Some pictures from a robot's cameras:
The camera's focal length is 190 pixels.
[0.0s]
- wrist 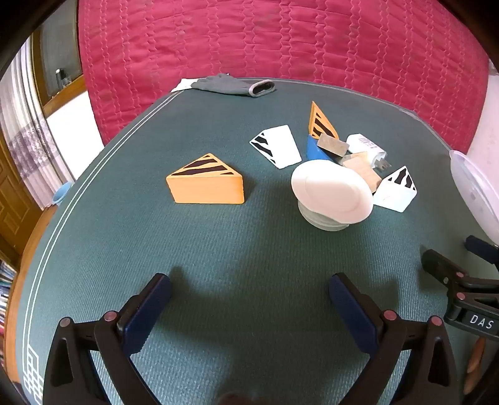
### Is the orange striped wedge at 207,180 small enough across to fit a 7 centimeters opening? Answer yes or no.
yes

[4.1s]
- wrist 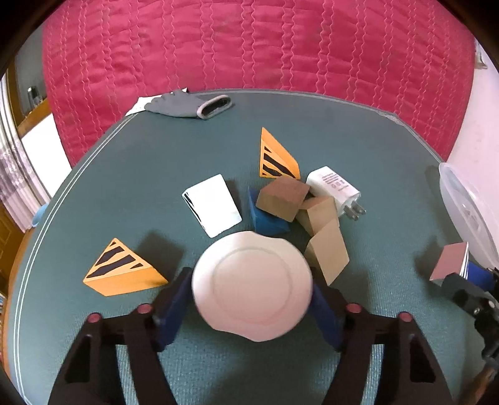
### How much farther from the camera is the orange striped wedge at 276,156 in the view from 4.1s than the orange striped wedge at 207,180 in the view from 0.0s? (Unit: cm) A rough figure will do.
3 centimeters

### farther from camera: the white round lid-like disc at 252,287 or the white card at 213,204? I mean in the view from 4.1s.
the white card

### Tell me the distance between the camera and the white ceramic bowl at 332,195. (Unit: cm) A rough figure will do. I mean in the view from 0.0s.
13 centimeters

